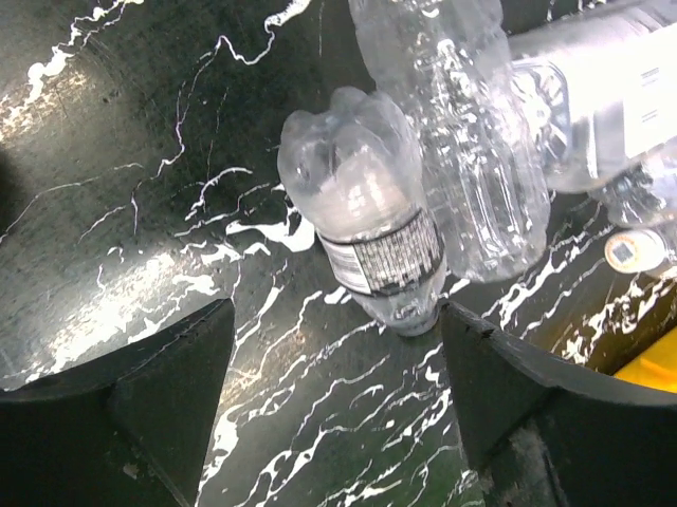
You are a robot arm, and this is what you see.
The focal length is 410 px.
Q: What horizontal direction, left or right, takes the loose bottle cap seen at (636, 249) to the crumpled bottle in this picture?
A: left
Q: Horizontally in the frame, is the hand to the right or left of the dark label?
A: left
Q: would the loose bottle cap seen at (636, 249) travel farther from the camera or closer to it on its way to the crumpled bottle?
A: closer
